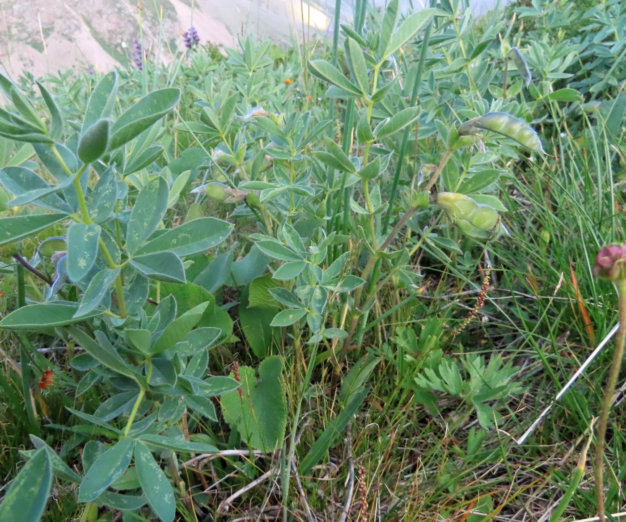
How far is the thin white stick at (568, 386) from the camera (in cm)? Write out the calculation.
Edge pixels: (619, 325), (517, 444)
Actual size ≈ 10.2 cm
Size in pixels = √((619 − 517)² + (444 − 325)²) = 157 px
Focal length ≈ 540 px
Distance from the camera = focal length × actual size ÷ size in pixels = 540 × 10.2 ÷ 157 = 35.1 cm
